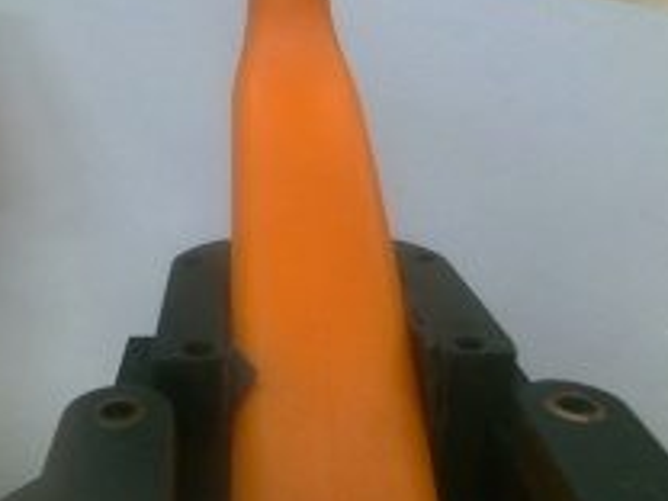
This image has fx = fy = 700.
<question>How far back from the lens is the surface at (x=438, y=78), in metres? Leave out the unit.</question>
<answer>0.303</answer>
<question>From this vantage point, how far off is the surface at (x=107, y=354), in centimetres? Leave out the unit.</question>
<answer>19.5</answer>
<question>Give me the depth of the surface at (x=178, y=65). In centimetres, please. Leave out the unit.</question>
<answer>30.6</answer>
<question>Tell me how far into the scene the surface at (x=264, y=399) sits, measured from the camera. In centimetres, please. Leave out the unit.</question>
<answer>8.1</answer>
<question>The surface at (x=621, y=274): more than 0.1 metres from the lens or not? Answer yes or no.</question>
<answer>Yes</answer>
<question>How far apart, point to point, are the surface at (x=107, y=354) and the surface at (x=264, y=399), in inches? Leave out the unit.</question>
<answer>5.1</answer>
